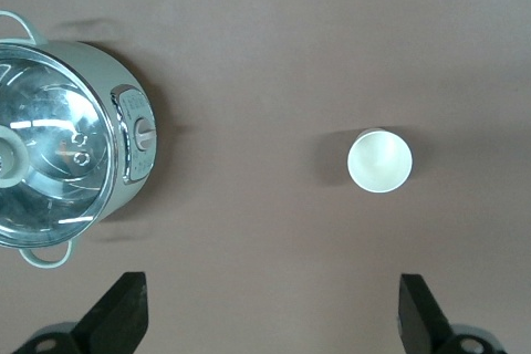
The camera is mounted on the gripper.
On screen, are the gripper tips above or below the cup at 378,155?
below
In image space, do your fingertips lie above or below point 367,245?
below
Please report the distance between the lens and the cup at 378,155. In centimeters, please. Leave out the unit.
54.2
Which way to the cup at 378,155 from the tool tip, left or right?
right
